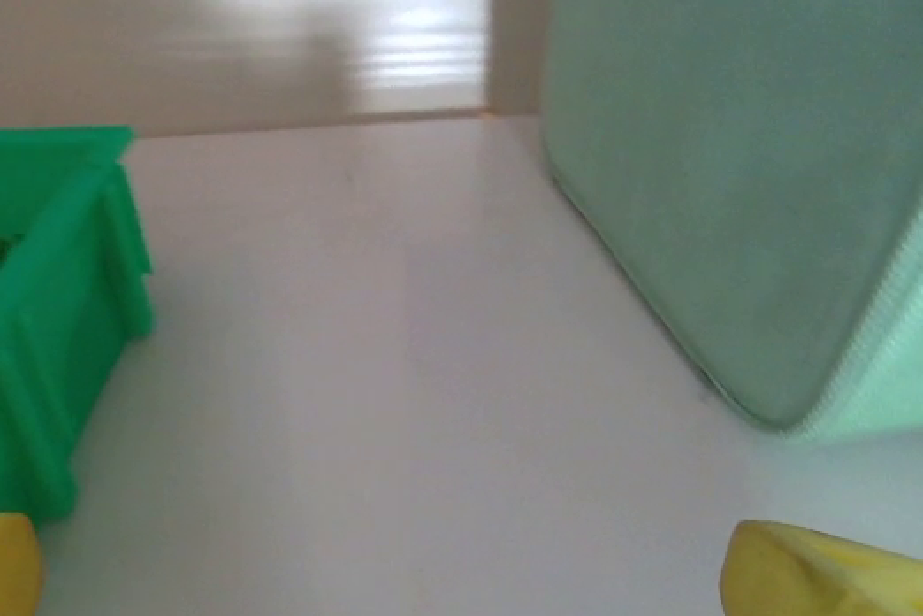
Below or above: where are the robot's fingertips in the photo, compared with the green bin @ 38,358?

below

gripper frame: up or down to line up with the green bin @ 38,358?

down

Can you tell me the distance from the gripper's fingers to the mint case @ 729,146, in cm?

around 20.5 cm

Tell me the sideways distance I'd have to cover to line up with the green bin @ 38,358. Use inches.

left: 3.7 in

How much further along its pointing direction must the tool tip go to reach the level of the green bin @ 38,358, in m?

around 0.093 m

